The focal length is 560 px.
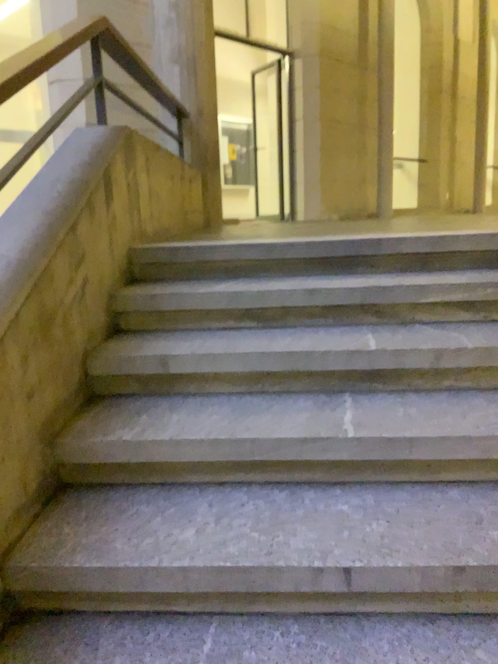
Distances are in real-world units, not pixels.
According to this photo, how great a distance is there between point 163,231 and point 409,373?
175cm

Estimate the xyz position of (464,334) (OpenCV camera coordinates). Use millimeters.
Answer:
(684, 31, 1759)

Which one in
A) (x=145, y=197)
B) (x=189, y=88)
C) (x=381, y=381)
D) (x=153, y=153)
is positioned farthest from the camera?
(x=189, y=88)

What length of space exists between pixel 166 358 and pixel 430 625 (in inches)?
40.9

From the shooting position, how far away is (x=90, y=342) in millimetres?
1880

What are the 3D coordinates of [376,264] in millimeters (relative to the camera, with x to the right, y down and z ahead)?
(534, -250, 2316)

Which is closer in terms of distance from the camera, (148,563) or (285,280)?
(148,563)

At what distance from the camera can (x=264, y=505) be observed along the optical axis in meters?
1.41

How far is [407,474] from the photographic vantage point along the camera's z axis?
1.50m

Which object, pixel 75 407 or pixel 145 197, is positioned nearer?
pixel 75 407

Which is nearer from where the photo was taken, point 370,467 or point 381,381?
point 370,467

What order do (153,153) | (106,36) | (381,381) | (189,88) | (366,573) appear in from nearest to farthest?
(366,573), (381,381), (106,36), (153,153), (189,88)

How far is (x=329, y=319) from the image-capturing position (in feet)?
6.57

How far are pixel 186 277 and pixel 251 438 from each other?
96 cm

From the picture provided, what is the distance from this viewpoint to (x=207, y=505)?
142cm

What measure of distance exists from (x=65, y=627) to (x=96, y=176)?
1.46m

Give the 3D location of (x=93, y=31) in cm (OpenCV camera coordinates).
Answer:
(-60, -113, 214)

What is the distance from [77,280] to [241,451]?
30.3 inches

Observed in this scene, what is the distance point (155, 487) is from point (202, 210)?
3.30 metres

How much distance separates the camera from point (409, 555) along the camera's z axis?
1.19m

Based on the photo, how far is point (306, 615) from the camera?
1.24 metres

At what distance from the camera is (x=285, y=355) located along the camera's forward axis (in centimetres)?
177

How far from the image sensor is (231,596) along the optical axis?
1.27 meters
